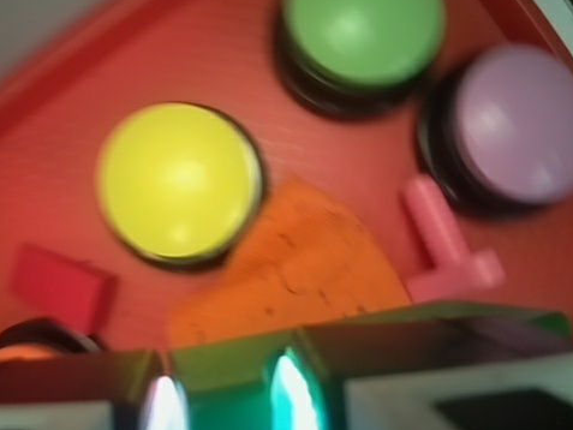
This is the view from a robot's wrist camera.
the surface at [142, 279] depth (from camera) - 210 mm
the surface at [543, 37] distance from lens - 224 mm
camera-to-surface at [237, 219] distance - 184 mm
